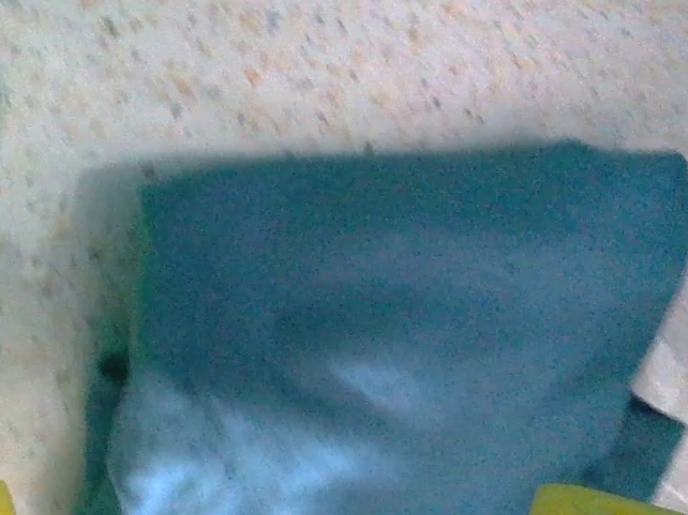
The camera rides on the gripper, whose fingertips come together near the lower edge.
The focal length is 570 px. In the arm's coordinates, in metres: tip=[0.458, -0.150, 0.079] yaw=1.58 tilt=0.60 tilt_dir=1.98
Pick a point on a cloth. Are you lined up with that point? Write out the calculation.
Cloth: at (387, 344)
Spot straight below the gripper: (188, 433)
Error right in the picture ~ 0.052 m
Error up in the picture ~ 0.012 m
Picture right, in the arm's axes = (cos(yaw), sin(yaw)) = (cos(1.58), sin(1.58)) = (-0.009, 1.000)
Picture up, in the arm's axes = (-sin(yaw), cos(yaw)) = (-1.000, -0.009)
Move = error right * picture right + error up * picture up = 0.052 * (-0.009, 1.000) + 0.012 * (-1.000, -0.009) = (-0.012, 0.052) m
Goal = tip + move = (0.458, -0.150) + (-0.012, 0.052) = (0.446, -0.098) m
Distance to move = sqrt((-0.012)**2 + 0.052**2) = 0.053 m
Lined up (within 0.02 m)? 0.053 >= 0.02, so no
